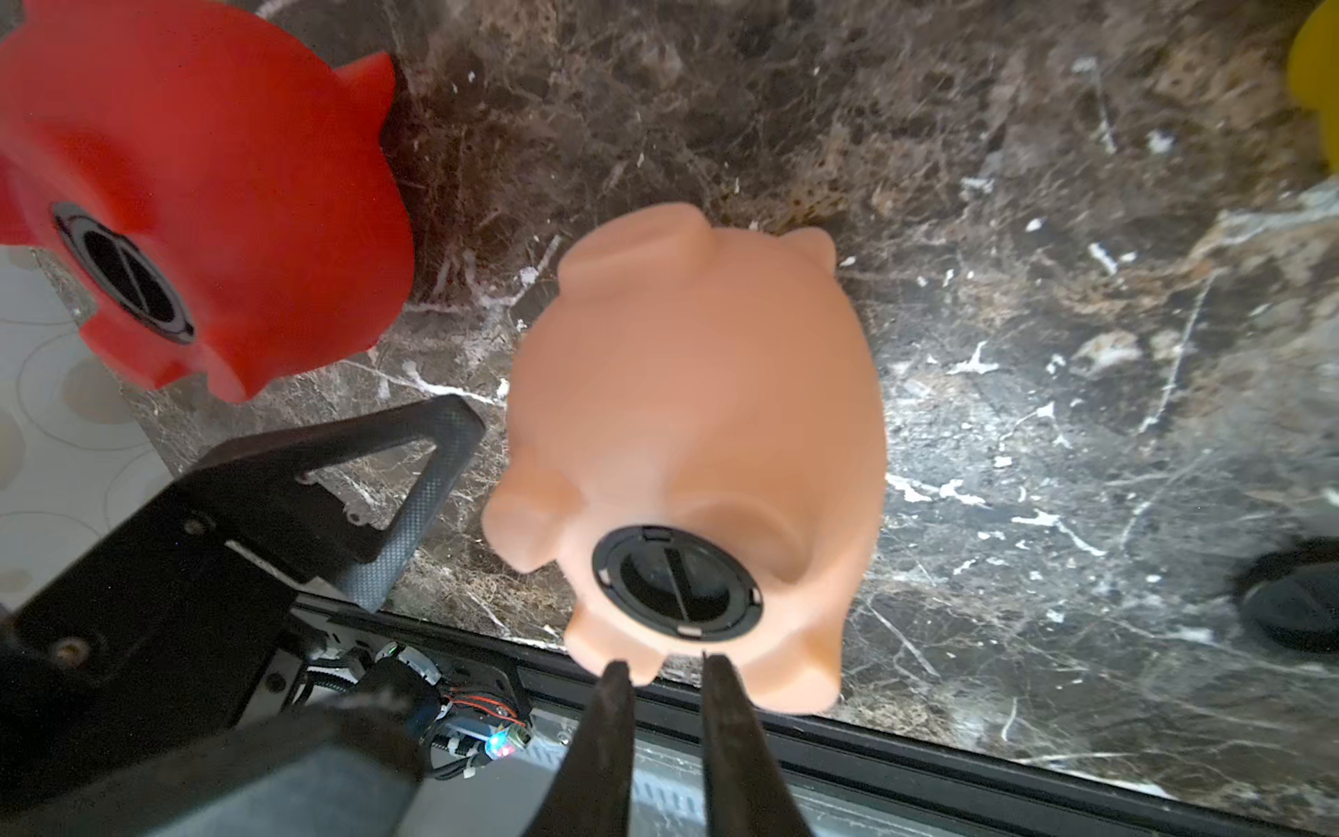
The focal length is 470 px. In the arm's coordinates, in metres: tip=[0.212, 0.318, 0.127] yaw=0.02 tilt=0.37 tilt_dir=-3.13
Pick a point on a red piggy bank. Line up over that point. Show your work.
Red piggy bank: pixel (197, 172)
Where the gripper would land: (705, 595)
Gap right in the picture ≈ -0.149 m
Gap up in the picture ≈ 0.086 m
Picture right, in the arm's axes = (cos(yaw), sin(yaw)) = (cos(0.02), sin(0.02)) = (1.000, 0.020)
Picture up, in the arm's axes = (-sin(yaw), cos(yaw)) = (-0.020, 1.000)
Move = gap right × picture right + gap up × picture up = -0.149 × (1.000, 0.020) + 0.086 × (-0.020, 1.000) = (-0.151, 0.083) m
New position = tip + move = (0.212, 0.318) + (-0.151, 0.083) = (0.061, 0.401) m
Length of the move = √((-0.151)² + 0.083²) = 0.172 m
Lined up before the move (within 0.02 m)? 0.172 ≥ 0.02, so no
